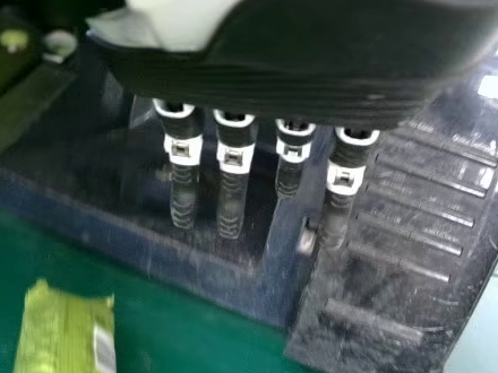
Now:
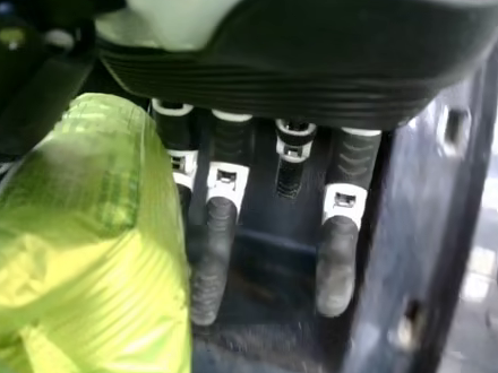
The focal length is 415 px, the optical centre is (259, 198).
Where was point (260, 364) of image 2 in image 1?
[207, 255]
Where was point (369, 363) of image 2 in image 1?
[279, 261]
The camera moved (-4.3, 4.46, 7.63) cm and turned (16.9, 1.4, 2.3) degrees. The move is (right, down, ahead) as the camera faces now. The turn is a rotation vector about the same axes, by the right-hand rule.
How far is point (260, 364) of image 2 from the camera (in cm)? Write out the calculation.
In image 1: (207, 255)
Lens distortion: too large to triangulate
Estimated depth ≈ 20.1 cm
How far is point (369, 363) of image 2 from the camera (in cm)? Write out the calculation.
In image 1: (279, 261)
Lens distortion: too large to triangulate
Estimated depth ≈ 18.6 cm
